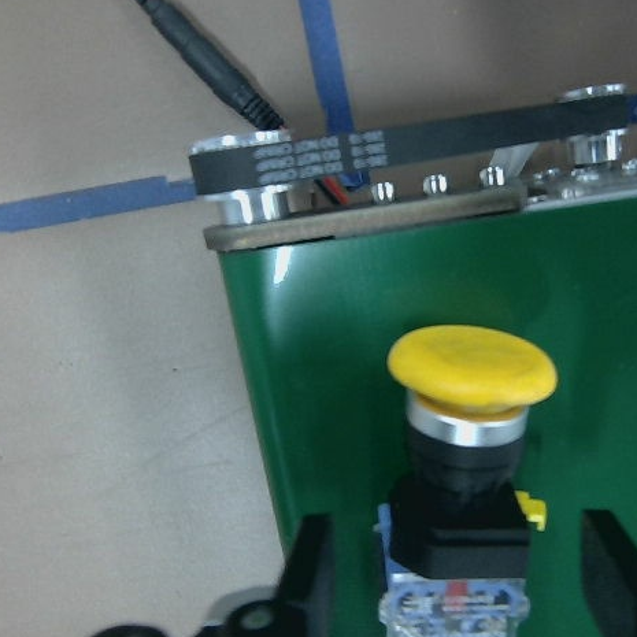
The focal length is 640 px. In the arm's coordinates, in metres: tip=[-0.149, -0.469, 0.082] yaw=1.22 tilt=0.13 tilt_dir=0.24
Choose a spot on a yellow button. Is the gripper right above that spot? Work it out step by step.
Yellow button: at (473, 369)
Spot straight below the gripper: (454, 544)
Gap right in the picture ≈ 0.004 m
Gap up in the picture ≈ 0.046 m
Picture right, in the arm's axes = (cos(yaw), sin(yaw)) = (cos(1.22), sin(1.22)) = (0.344, 0.939)
Picture up, in the arm's axes = (-sin(yaw), cos(yaw)) = (-0.939, 0.344)
Move = gap right × picture right + gap up × picture up = 0.004 × (0.344, 0.939) + 0.046 × (-0.939, 0.344) = (-0.042, 0.020) m
Target = tip + move = (-0.149, -0.469) + (-0.042, 0.020) = (-0.191, -0.449) m
Distance to move = √((-0.042)² + 0.020²) = 0.047 m
Lined up (within 0.02 m)? 0.047 ≥ 0.02, so no
